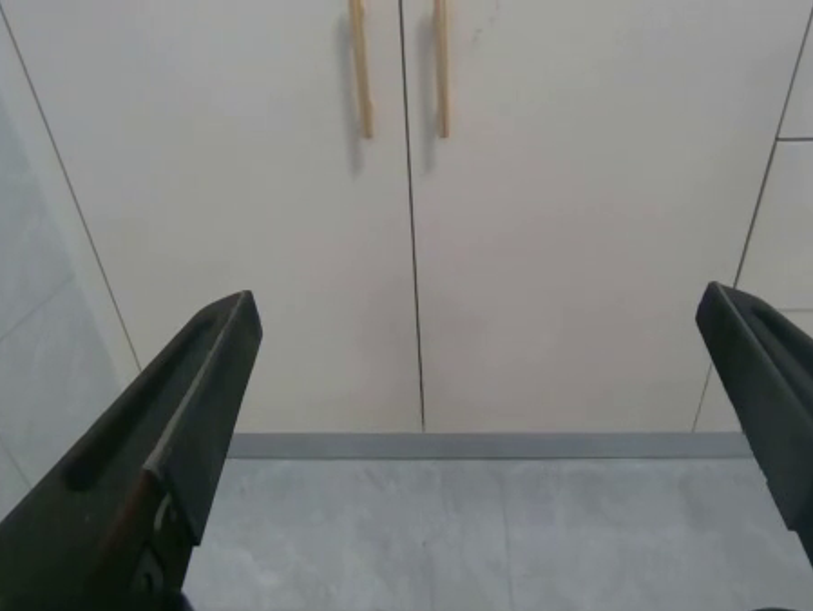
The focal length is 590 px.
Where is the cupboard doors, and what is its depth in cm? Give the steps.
Pixel: (397, 182)
Edges: (87, 221), (408, 207)
Size in the image = sqrt((408 - 87)^2 + (221 - 207)^2) = 321 px
Physical size ≈ 39.0 cm
Distance from the camera = focal length * physical size / size in the image = 590 * 39.0 / 321 = 71.7 cm
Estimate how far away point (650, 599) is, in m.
0.823
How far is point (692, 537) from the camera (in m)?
0.895
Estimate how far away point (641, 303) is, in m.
0.786
